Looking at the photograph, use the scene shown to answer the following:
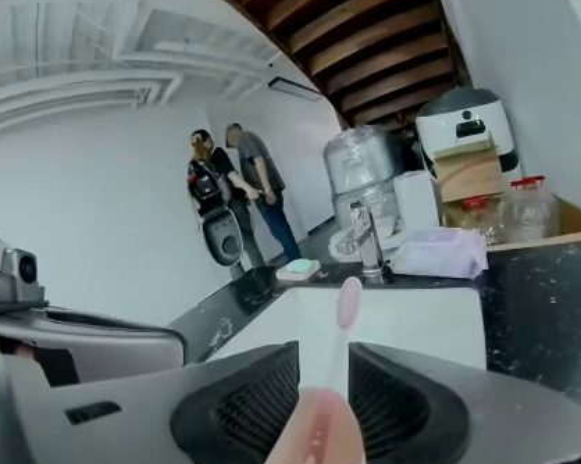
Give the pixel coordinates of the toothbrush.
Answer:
[317,457]

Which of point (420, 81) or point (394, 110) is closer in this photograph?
point (420, 81)

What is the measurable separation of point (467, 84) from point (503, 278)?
238.5cm

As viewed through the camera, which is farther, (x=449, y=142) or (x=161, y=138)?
(x=161, y=138)

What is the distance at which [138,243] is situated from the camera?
6.059 feet

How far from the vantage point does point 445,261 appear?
30.4 cm

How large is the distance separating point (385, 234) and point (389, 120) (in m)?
1.73

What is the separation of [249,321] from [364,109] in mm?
2459

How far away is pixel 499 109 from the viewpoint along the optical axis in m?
0.71

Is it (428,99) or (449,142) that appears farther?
(428,99)

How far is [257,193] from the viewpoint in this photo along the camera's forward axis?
1786mm

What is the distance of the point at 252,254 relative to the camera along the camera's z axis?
1.99 metres

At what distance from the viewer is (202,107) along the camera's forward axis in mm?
2341

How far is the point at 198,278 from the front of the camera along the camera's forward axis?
222.0 centimetres

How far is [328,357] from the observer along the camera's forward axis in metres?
0.28

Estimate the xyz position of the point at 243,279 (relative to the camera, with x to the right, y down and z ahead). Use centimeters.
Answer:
(-17.1, 17.3, 75.2)

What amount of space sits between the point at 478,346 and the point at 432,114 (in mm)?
1288

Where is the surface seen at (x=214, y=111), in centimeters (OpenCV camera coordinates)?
(-99.9, -152.8, 246.0)
